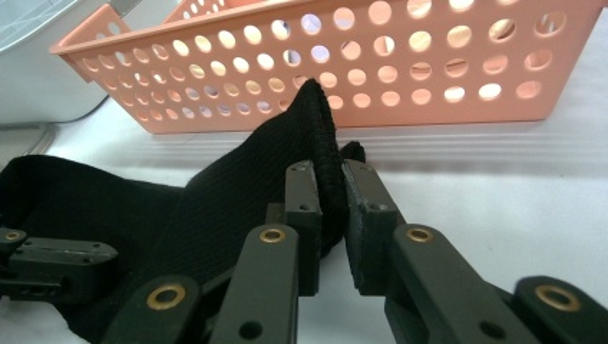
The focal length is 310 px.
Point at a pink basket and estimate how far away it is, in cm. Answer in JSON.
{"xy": [415, 60], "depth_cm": 13.8}
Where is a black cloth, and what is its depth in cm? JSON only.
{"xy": [175, 230], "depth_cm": 14.4}
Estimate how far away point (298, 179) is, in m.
0.09
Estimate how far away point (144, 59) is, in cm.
18.1
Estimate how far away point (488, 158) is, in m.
0.15
